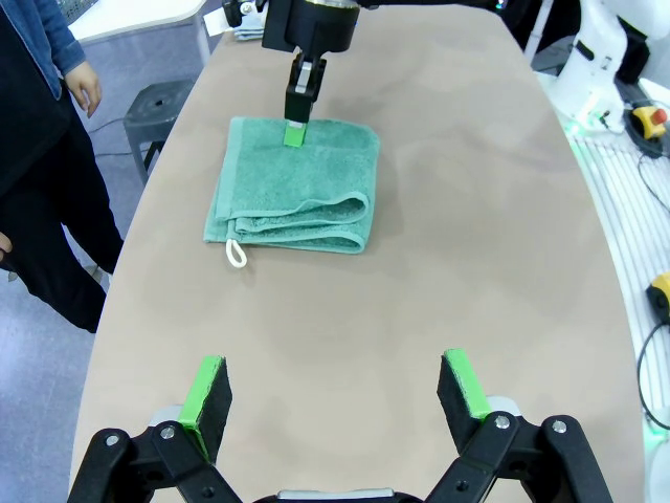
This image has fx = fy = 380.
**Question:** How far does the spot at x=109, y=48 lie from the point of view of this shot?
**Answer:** About 90.3 in

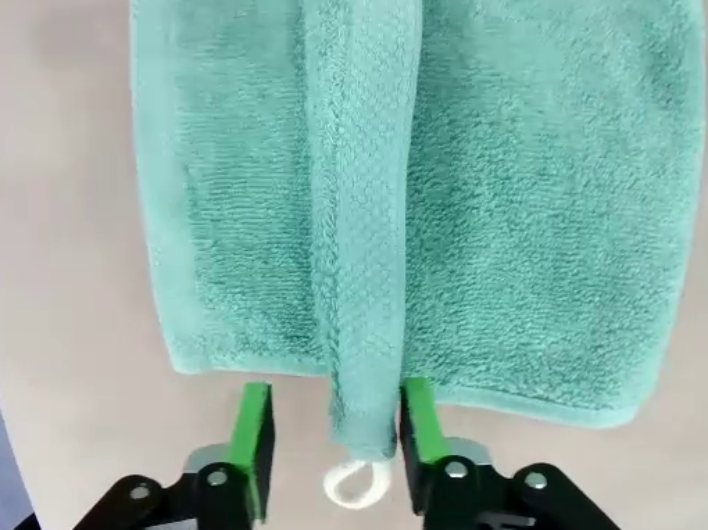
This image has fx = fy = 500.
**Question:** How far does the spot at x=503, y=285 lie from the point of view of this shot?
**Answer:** About 5.9 in

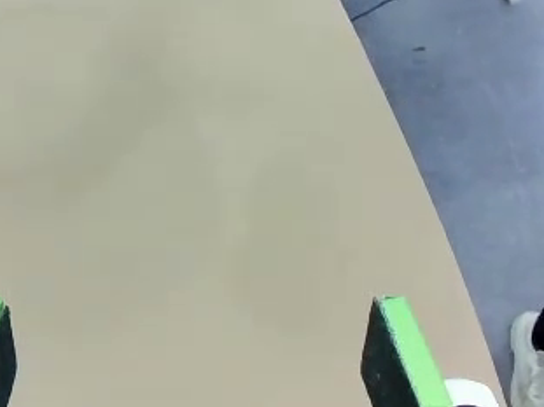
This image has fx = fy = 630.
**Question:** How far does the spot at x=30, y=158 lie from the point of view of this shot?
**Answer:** About 25.0 in

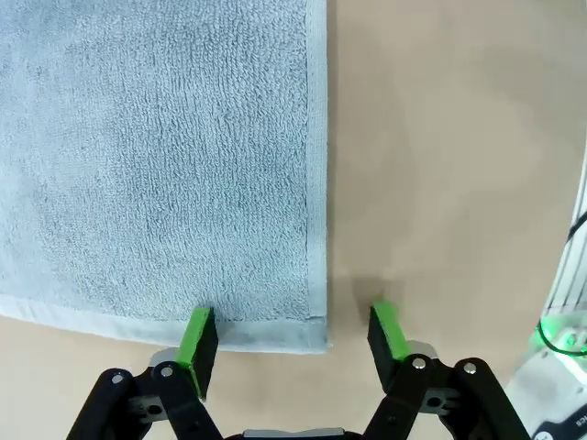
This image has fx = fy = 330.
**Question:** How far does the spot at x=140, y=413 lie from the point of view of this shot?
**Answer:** About 3.5 in

